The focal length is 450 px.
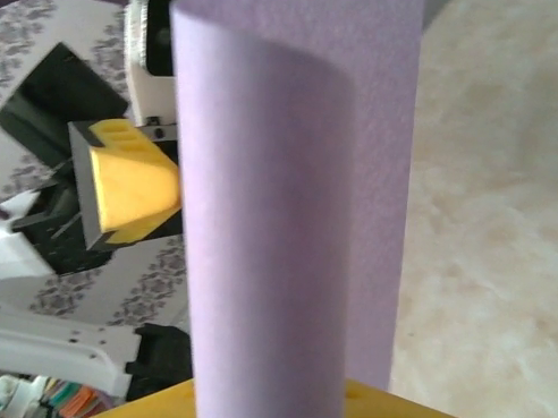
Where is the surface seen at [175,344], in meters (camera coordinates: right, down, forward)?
(-0.119, 0.156, 0.504)

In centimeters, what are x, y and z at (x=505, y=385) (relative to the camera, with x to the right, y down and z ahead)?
(16.1, 12.6, 31.5)

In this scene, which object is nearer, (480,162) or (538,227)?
(538,227)

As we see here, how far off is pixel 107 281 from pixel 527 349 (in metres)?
0.67

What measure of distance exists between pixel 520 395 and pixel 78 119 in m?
0.35

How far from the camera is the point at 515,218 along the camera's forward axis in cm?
38.7

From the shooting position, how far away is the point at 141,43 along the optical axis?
233mm

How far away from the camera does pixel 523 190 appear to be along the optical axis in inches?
15.58

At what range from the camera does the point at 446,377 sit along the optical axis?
0.35m

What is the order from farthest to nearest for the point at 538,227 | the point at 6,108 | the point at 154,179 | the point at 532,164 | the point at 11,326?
the point at 11,326, the point at 532,164, the point at 538,227, the point at 6,108, the point at 154,179

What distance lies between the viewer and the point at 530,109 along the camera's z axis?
441 mm

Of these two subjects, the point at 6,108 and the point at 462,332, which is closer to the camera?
the point at 6,108

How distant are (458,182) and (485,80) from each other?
0.14 m

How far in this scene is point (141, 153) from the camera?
0.18m

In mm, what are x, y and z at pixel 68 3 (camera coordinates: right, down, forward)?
(-284, -277, 599)

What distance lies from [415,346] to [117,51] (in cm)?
54.9

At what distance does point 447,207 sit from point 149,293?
0.57 metres

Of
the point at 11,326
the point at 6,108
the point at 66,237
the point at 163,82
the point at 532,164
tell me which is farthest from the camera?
the point at 11,326

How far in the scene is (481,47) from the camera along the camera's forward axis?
56.0 centimetres

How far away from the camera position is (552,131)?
405 millimetres

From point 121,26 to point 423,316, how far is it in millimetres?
547

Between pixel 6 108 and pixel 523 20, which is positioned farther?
pixel 523 20

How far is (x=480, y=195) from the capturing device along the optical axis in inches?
16.95
